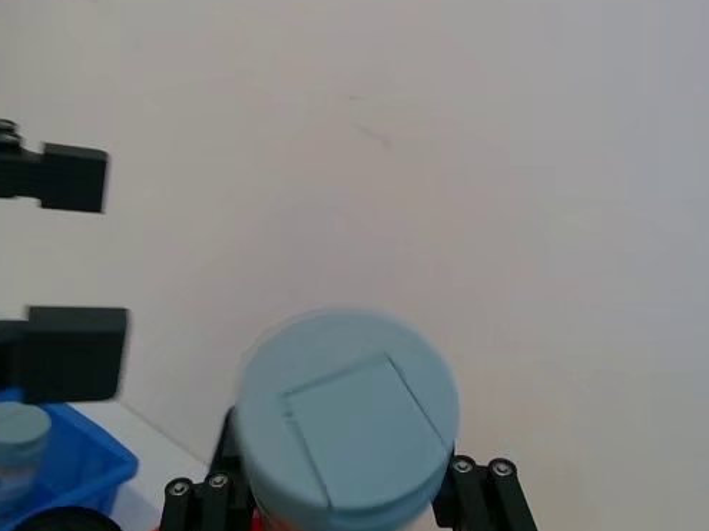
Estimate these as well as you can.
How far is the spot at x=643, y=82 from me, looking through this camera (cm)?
Approx. 36.7 cm
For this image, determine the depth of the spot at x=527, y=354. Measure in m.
Approx. 0.411 m
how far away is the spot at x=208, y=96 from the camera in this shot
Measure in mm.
Approx. 509 mm
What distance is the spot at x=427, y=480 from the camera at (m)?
Approx. 0.105 m
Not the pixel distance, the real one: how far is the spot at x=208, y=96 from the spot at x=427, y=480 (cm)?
Approx. 47.2 cm
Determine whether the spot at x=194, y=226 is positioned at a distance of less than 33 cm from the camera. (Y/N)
N
